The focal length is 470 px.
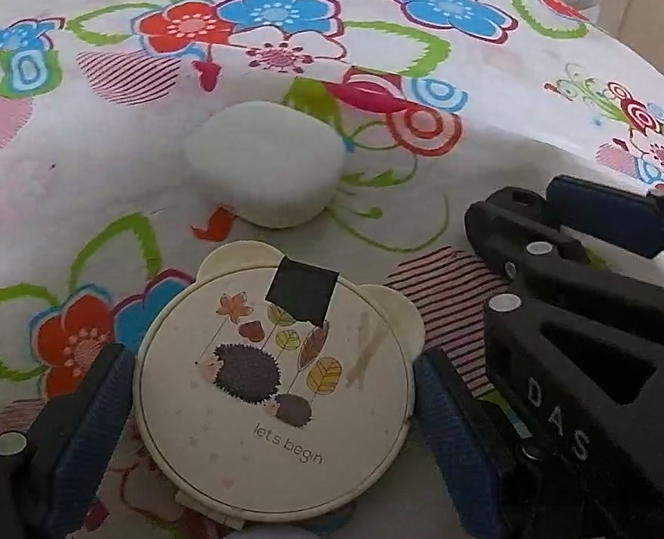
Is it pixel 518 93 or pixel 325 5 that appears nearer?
pixel 518 93

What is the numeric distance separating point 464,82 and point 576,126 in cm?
6.1

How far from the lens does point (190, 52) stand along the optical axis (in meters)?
0.212

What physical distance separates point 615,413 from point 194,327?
10.2cm

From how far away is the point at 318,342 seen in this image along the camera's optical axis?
125mm

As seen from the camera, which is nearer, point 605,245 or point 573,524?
point 573,524

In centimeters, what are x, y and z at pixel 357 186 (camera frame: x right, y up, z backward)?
(1.0, 3.0, -16.9)

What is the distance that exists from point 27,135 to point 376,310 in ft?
0.565

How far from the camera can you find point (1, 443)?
0.220 ft

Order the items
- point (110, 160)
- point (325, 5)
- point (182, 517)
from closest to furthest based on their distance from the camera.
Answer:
1. point (182, 517)
2. point (110, 160)
3. point (325, 5)

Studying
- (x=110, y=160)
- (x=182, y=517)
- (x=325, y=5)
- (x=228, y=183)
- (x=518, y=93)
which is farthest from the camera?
(x=325, y=5)

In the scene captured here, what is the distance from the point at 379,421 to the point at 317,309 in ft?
0.117

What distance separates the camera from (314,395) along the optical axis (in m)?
0.116

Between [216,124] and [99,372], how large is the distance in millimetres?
99

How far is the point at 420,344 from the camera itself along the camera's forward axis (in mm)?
129

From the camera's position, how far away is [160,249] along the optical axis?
0.488ft

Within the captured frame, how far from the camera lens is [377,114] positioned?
0.604 feet

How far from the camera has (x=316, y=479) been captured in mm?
105

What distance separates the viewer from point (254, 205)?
147 mm

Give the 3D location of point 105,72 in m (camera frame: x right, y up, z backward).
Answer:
(-0.113, 0.099, -0.199)

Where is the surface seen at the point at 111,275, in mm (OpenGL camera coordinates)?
(-72, -3, -141)

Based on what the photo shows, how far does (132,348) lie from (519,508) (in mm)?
112
